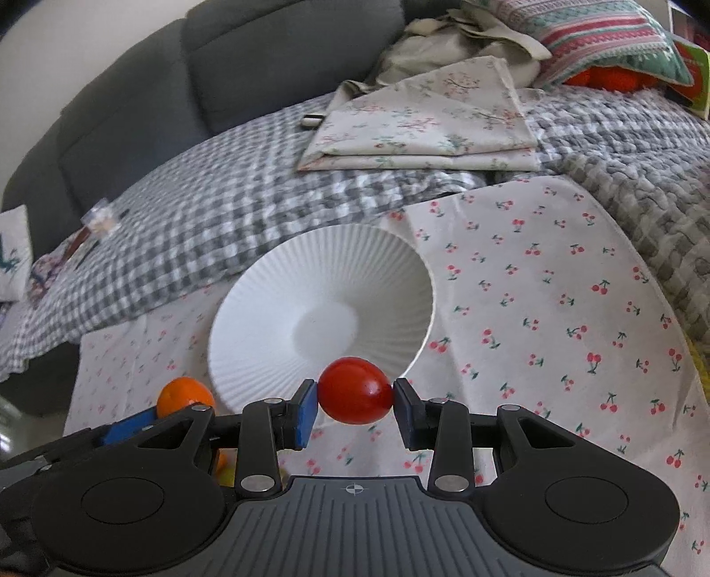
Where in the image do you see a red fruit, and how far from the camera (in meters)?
(355, 391), 0.129 meters

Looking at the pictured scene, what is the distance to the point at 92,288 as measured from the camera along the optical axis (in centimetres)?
44.5

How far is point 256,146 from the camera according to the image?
0.557m

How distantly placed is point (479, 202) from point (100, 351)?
0.605 meters

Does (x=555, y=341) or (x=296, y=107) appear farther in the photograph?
(x=296, y=107)

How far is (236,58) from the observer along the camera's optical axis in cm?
62.0

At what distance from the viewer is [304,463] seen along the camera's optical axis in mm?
245

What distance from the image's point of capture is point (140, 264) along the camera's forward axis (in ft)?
1.403

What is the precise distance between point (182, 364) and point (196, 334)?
41 millimetres

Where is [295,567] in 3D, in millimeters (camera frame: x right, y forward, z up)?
(-9, 37, -38)

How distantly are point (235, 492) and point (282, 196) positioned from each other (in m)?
0.393

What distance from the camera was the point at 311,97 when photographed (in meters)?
0.676

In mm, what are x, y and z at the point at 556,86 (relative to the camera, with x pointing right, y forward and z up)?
(331, 381, 363)

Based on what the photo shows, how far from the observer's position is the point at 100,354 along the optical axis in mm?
431

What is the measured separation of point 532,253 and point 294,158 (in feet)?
1.145

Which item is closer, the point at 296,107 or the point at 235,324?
the point at 235,324

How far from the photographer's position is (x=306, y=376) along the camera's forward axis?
0.922 ft

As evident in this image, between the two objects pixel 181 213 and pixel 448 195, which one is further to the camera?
pixel 181 213
